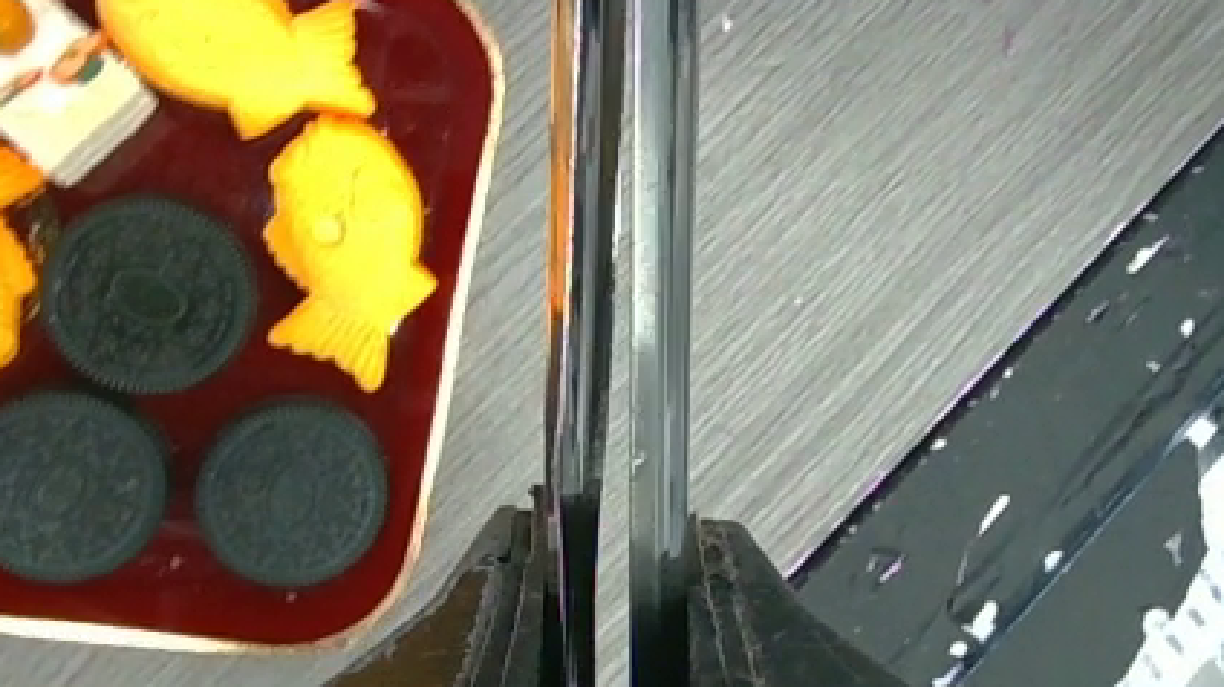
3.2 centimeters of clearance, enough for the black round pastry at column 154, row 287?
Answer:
no
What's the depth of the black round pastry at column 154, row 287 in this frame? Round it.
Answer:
approx. 26 centimeters
